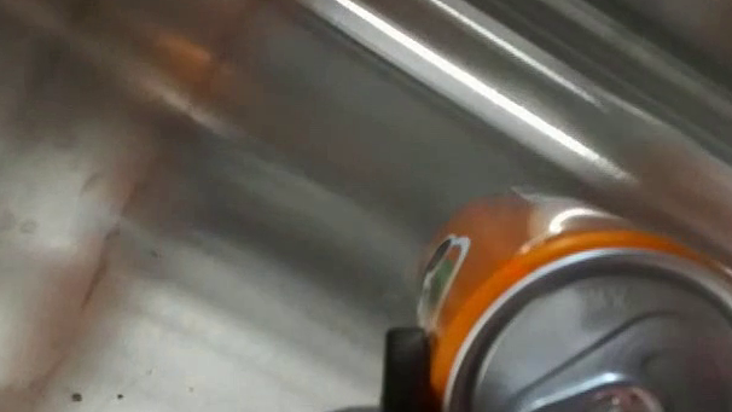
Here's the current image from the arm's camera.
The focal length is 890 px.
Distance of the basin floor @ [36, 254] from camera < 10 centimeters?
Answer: No.
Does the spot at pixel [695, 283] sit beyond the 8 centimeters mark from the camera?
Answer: Yes.
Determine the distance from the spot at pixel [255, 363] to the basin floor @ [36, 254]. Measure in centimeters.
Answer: It comes to 6 centimeters.
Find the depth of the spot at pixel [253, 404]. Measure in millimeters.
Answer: 242 millimeters from the camera.
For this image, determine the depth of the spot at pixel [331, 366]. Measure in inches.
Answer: 10 inches or so.
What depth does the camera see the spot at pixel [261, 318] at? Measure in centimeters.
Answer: The depth is 24 centimeters.
